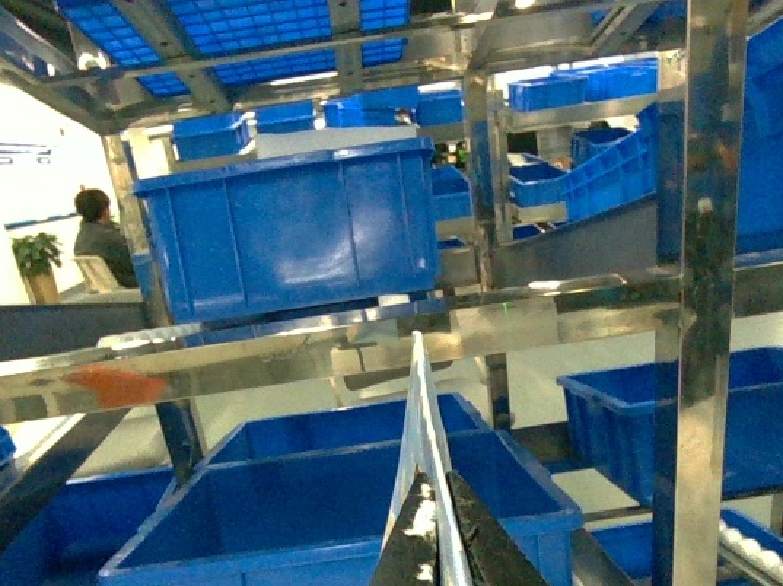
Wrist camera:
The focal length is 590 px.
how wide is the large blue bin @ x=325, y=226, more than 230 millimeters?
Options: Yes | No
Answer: No
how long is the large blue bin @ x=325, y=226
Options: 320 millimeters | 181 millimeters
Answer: 320 millimeters
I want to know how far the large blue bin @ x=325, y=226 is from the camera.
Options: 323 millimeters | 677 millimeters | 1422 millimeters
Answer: 677 millimeters
